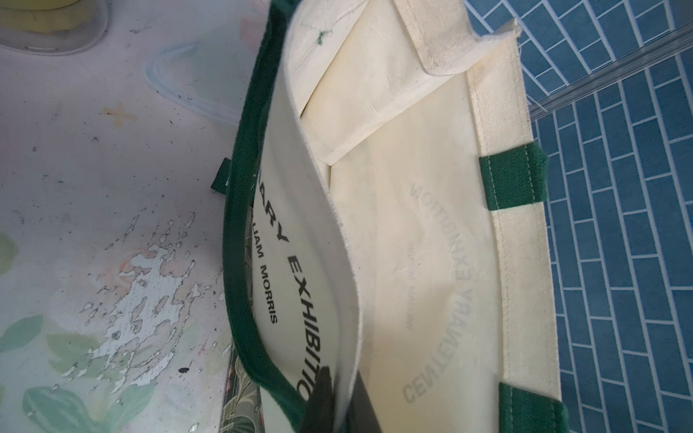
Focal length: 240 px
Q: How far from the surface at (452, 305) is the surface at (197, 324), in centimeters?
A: It's about 23.7 cm.
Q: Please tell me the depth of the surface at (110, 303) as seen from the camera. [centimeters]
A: Around 20.2 cm.
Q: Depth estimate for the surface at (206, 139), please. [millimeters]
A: Maybe 262 mm.
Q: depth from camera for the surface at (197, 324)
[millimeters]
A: It's 232 mm away.
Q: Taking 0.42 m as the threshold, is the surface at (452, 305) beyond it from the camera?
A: No
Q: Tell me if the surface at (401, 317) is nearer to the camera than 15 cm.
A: No
